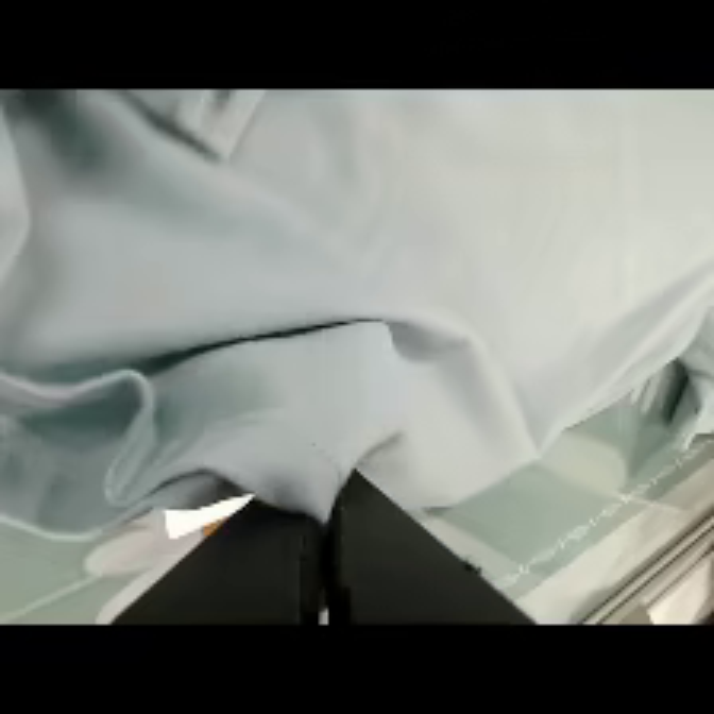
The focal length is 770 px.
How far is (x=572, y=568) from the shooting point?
0.458 meters

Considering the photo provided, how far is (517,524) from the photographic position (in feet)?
1.315

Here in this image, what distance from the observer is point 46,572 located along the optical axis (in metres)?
0.231

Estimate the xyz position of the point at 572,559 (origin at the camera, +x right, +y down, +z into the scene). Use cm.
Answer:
(14.2, 11.3, 45.5)

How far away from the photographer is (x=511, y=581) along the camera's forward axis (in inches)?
16.33

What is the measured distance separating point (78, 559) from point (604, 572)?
1.200 ft

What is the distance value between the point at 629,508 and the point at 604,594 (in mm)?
62

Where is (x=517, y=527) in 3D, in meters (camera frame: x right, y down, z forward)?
(0.097, 0.083, 0.402)

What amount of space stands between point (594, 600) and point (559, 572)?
6.7 centimetres

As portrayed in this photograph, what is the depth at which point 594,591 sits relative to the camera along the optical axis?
0.490m

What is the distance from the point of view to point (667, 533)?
54.5 centimetres

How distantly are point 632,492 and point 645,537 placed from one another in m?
0.055

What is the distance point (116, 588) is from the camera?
250 mm

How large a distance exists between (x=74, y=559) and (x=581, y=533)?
316 mm

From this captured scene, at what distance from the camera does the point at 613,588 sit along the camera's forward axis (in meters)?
0.510

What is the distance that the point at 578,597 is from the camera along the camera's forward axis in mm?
477

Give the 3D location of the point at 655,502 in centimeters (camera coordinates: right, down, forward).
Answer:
(21.6, 8.9, 51.4)

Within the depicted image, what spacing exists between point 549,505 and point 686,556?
0.231 meters
